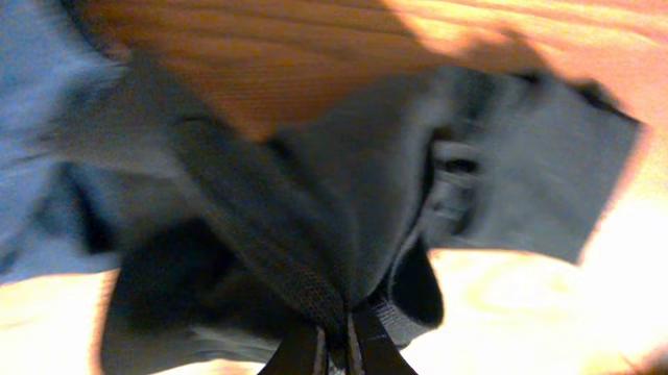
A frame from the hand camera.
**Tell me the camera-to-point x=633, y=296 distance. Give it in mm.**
363 millimeters

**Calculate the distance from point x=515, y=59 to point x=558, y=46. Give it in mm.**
38 millimeters

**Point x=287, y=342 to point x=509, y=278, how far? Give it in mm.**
325 millimeters

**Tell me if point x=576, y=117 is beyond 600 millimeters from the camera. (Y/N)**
N

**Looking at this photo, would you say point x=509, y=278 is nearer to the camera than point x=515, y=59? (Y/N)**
N

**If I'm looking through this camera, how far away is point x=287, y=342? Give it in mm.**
65 millimeters

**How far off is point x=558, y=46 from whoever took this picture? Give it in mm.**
267 millimeters

